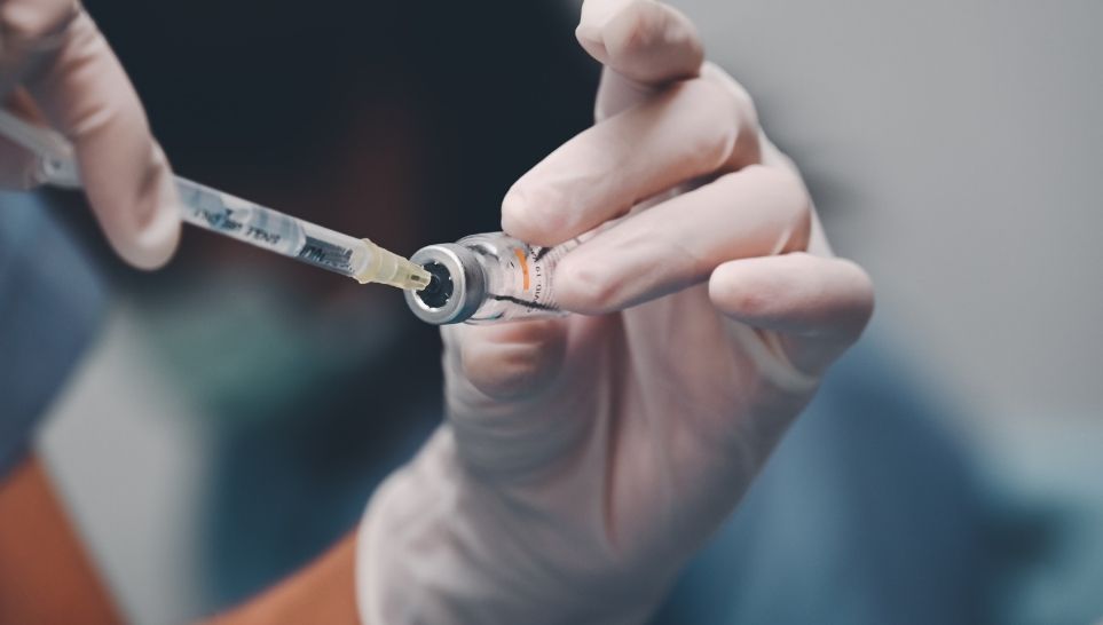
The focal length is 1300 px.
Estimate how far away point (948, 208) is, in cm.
25.8
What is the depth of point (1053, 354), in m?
0.252
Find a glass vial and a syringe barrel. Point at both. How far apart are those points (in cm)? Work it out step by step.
Glass vial: at (488, 281), depth ≈ 21.4 cm
Syringe barrel: at (270, 229), depth ≈ 20.7 cm
Offset across the image ≈ 3.5 cm
Depth offset = 21.4 − 20.7 = 0.7 cm
Distance = √(offset across the image² + depth offset²) = √(3.5² + 0.7²) = 3.6 cm
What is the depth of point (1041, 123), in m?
0.252
